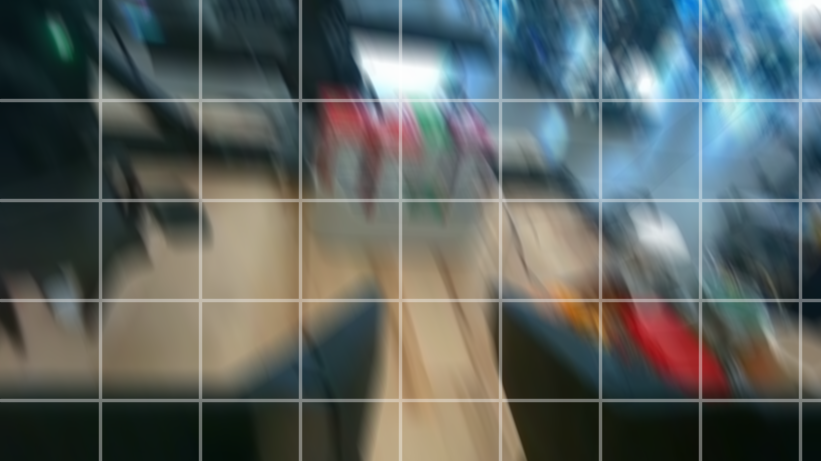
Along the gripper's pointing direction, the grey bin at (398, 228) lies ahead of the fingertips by 30.2 cm.
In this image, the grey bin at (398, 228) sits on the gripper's left.
